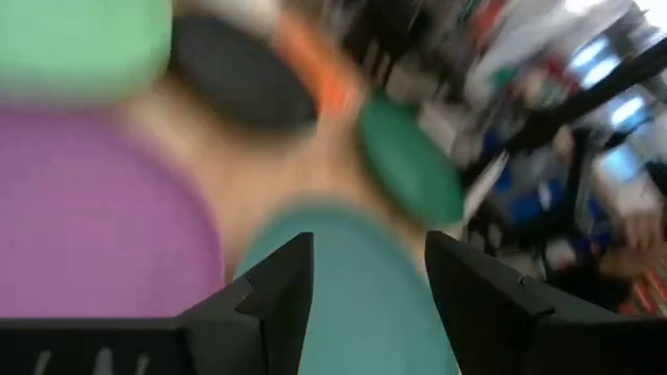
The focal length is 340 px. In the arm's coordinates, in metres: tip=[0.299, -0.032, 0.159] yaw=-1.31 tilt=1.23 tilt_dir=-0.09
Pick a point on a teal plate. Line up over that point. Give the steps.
Teal plate: pixel (376, 334)
Where the gripper would land: (154, 360)
Gap right in the image ≈ 0.191 m
Gap up in the image ≈ 0.058 m
Image right, in the arm's axes = (cos(yaw), sin(yaw)) = (cos(-1.31), sin(-1.31)) = (0.258, -0.966)
Image up, in the arm's axes = (-sin(yaw), cos(yaw)) = (0.966, 0.258)
Move = gap right × image right + gap up × image up = 0.191 × (0.258, -0.966) + 0.058 × (0.966, 0.258) = (0.105, -0.170) m
Goal = tip + move = (0.299, -0.032) + (0.105, -0.170) = (0.404, -0.202) m
Distance to move = √(0.105² + (-0.170)²) = 0.200 m
Already lined up (within 0.02 m)? 0.200 ≥ 0.02, so no
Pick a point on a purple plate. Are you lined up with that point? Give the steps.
Purple plate: pixel (109, 244)
Where the gripper would land: (154, 360)
Gap right in the image ≈ -0.050 m
Gap up in the image ≈ 0.061 m
Image right, in the arm's axes = (cos(yaw), sin(yaw)) = (cos(-1.31), sin(-1.31)) = (0.258, -0.966)
Image up, in the arm's axes = (-sin(yaw), cos(yaw)) = (0.966, 0.258)
Move = gap right × image right + gap up × image up = -0.050 × (0.258, -0.966) + 0.061 × (0.966, 0.258) = (0.046, 0.064) m
Goal = tip + move = (0.299, -0.032) + (0.046, 0.064) = (0.345, 0.032) m
Distance to move = √(0.046² + 0.064²) = 0.079 m
Lined up (within 0.02 m)? 0.079 ≥ 0.02, so no
